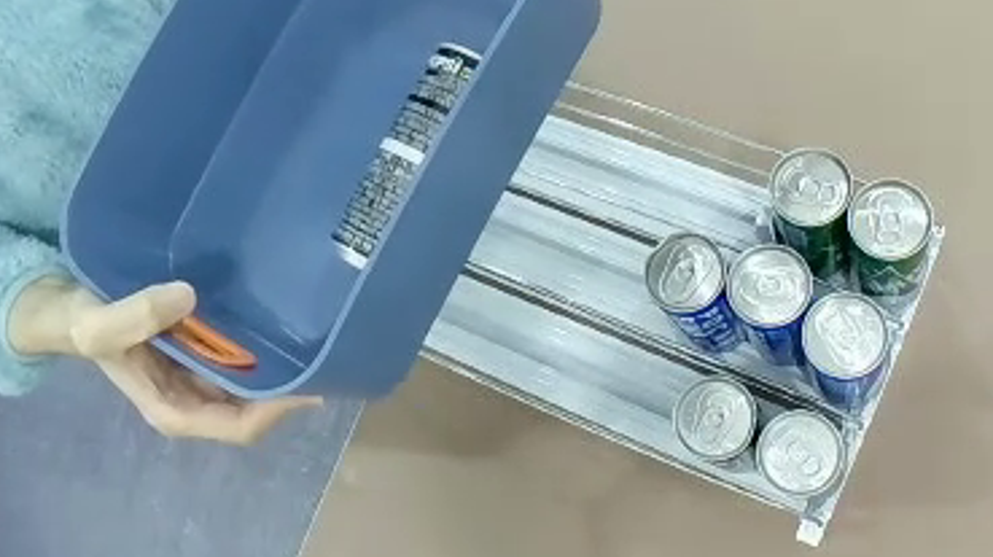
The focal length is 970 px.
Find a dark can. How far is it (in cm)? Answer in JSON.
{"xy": [687, 270], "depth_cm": 58.6}
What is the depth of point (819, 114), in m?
0.738
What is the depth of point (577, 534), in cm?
71.0
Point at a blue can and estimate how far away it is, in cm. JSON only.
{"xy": [843, 329], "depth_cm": 55.3}
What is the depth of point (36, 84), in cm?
54.7
